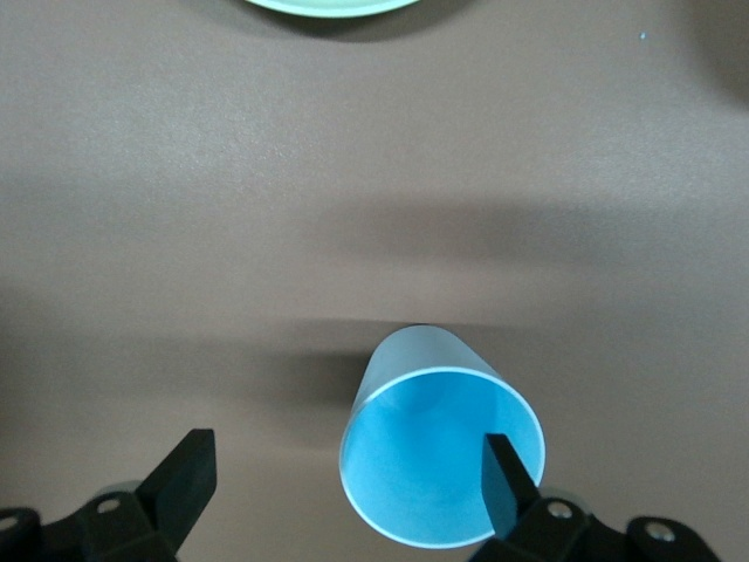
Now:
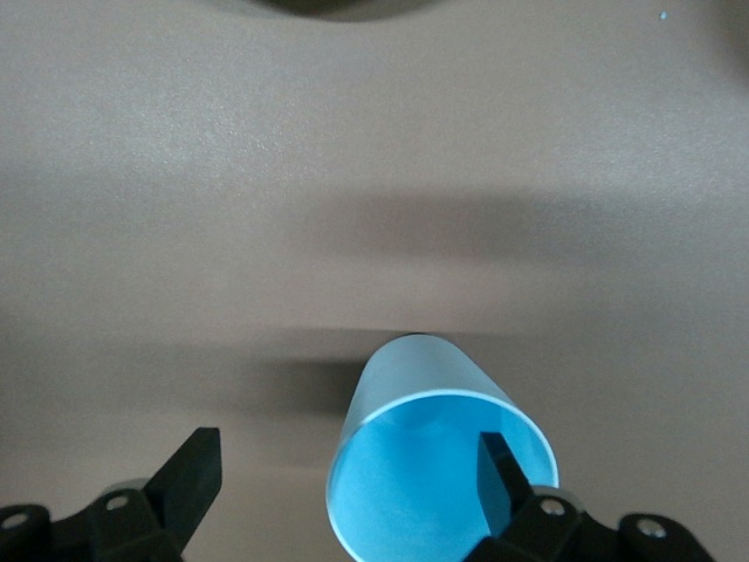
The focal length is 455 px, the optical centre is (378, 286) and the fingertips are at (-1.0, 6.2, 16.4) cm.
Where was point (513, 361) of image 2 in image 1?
[509, 350]
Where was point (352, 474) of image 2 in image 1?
[362, 447]
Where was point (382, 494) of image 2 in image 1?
[389, 468]
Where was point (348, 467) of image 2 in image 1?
[358, 441]
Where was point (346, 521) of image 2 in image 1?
[359, 491]
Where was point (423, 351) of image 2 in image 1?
[425, 339]
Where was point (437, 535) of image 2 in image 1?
[439, 504]
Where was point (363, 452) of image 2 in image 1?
[371, 430]
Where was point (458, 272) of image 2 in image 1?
[458, 268]
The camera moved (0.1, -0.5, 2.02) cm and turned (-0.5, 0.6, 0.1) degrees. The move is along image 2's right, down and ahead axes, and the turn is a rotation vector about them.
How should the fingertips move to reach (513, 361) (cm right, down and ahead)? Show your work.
Same point in image 1: (509, 350)
Lens distortion: small
With the camera's turn undone = (509, 350) rotated by (0.5, -0.6, -0.1) degrees = (504, 346)
Parallax in y = 346 - 361 = -15 px
Pixels from centre = 346 - 286 = 60 px
Depth = (focal length × move down - pixels from centre × move ahead) / parallax = (455 × (-0.5) - 60 × 2.02) / (-15) = (-227.5 - 121.2) / (-15) = -348.7 / (-15) = 23.2 cm
Right of the camera = (x - centre x) × depth / focal length = (513 - 378) × 23.2 / 455 = 6.9 cm
Down from the camera = (y - centre y) × depth / focal length = (361 - 286) × 23.2 / 455 = 3.8 cm
Offset = (right, down, depth) - fingertips = (6.9, 3.8, 23.2) - (-1.0, 6.2, 16.4) = (7.9, -2.4, 6.8) cm
Between the fingers? no
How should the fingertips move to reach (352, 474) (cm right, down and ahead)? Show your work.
Same point in image 1: (362, 447)
Lens distortion: small
With the camera's turn undone = (362, 447) rotated by (0.5, -0.6, -0.1) degrees = (358, 443)
Parallax in y = 443 - 474 = -31 px
Pixels from centre = 443 - 286 = 157 px
Depth = (focal length × move down - pixels from centre × move ahead) / parallax = (455 × (-0.5) - 157 × 2.02) / (-31) = (-227.5 - 317.14) / (-31) = -544.64 / (-31) = 17.6 cm
Right of the camera = (x - centre x) × depth / focal length = (352 - 378) × 17.6 / 455 = -1.0 cm
Down from the camera = (y - centre y) × depth / focal length = (474 - 286) × 17.6 / 455 = 7.3 cm
Offset = (right, down, depth) - fingertips = (-1.0, 7.3, 17.6) - (-1.0, 6.2, 16.4) = (0.0, 1.1, 1.2) cm
Between the fingers? maybe
